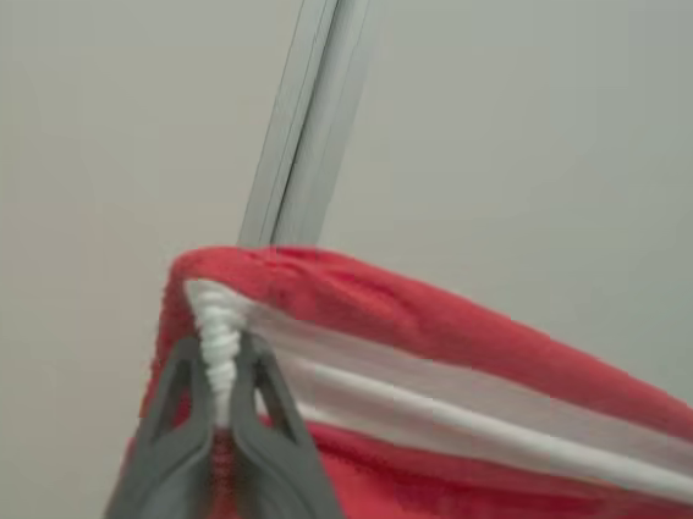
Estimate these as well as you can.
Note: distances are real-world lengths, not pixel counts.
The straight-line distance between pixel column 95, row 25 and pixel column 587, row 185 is 47.4 centimetres.
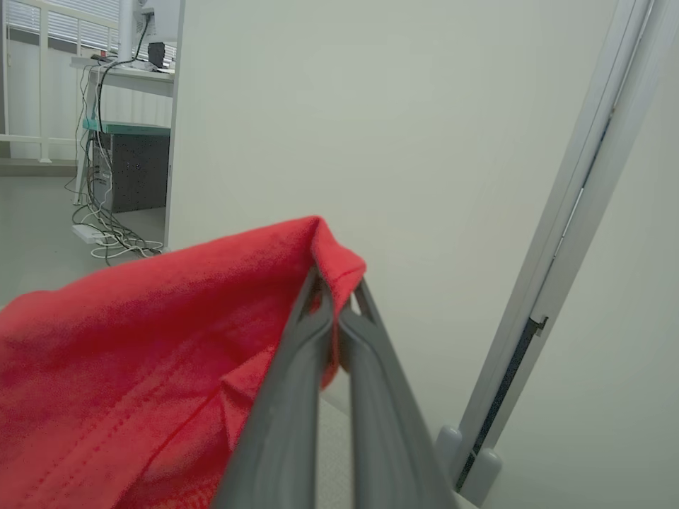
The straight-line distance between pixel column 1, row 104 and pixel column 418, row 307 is 280.4 centimetres.
